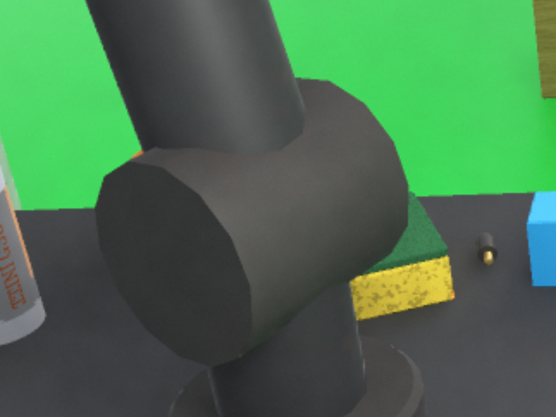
Q: Let me check the distance from the spot at pixel [262, 85] to the spot at pixel [176, 333]. Answer in meters.
A: roughly 0.121 metres
Q: In terms of distance from the camera, does the spot at pixel [331, 336] exceed the spot at pixel [539, 319]? (Y/N)
A: N
Q: Can you tell how far the spot at pixel [532, 255] is from the camera? Answer in meters.
A: roughly 0.746 metres
Q: please estimate depth for the spot at pixel [279, 264]
Answer in meters.
A: roughly 0.533 metres
Q: So how far away from us is the spot at pixel [527, 162] in this picture? Answer in meters.
A: roughly 2.766 metres
Q: Please report the distance between the lens and the spot at pixel [262, 85]. Answer in meters.
A: roughly 0.546 metres
Q: How far away from the viewer does the spot at pixel [176, 333] sit? Answer in meters.
A: roughly 0.576 metres
